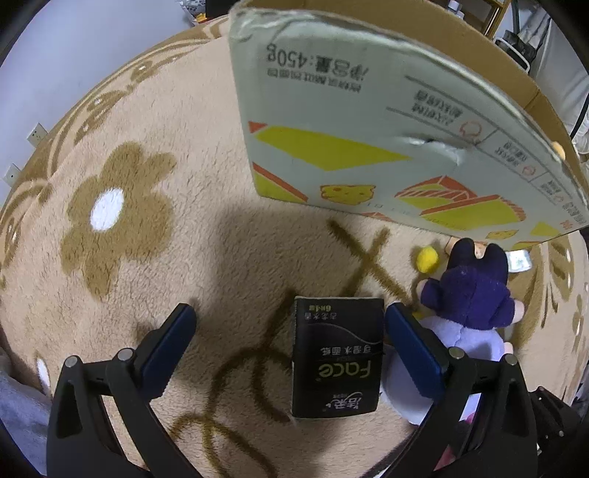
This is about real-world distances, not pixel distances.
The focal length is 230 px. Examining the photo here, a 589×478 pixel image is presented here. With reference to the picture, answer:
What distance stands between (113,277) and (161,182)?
7.1 cm

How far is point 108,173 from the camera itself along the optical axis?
13.3cm

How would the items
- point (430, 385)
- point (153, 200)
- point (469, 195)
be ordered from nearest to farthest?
point (430, 385), point (469, 195), point (153, 200)

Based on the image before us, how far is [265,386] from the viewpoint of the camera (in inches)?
4.20

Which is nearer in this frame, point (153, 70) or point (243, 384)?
point (243, 384)

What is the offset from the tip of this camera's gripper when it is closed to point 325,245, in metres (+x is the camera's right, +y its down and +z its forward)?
(0.020, -0.032, 0.002)

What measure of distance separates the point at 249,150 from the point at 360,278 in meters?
0.092

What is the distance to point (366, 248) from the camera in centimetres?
13.4

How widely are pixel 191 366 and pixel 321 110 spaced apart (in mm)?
136

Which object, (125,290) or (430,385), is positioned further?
(125,290)

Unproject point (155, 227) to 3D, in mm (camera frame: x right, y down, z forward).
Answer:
(-85, -8, 124)

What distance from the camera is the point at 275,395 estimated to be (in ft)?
0.346

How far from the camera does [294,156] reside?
0.088 meters

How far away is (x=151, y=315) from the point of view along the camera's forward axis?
0.358ft

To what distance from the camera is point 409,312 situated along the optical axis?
0.308 ft

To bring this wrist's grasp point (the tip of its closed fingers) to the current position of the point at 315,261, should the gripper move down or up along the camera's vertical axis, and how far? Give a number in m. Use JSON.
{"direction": "up", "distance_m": 0.023}

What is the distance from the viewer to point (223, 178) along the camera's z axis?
13.8cm

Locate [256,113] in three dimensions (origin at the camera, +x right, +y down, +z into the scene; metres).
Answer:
(-0.012, -0.042, 0.066)

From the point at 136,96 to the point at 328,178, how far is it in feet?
0.720

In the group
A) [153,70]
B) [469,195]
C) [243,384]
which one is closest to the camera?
[469,195]

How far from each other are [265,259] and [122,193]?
0.385 ft

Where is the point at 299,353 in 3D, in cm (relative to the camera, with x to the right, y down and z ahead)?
(0.4, 5.3, 9.8)

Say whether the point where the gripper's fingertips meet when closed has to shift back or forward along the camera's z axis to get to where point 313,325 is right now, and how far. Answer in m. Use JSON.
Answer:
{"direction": "back", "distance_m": 0.029}

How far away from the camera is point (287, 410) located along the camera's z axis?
4.05 inches

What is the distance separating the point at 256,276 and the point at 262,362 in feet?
0.160

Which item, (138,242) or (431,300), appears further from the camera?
(138,242)

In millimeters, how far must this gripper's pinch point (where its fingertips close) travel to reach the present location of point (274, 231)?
41
